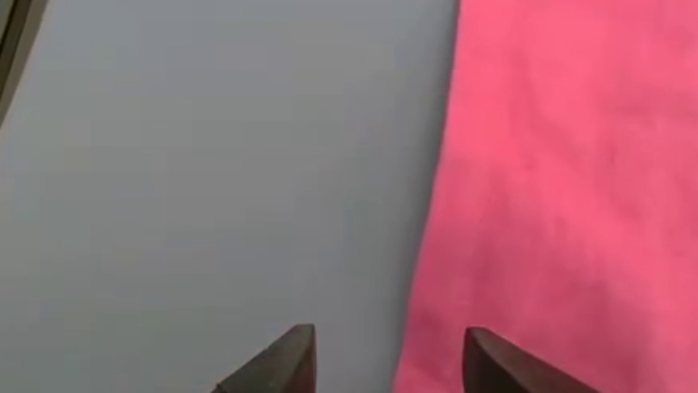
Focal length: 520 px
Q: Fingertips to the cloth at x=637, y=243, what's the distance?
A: approximately 8.1 centimetres
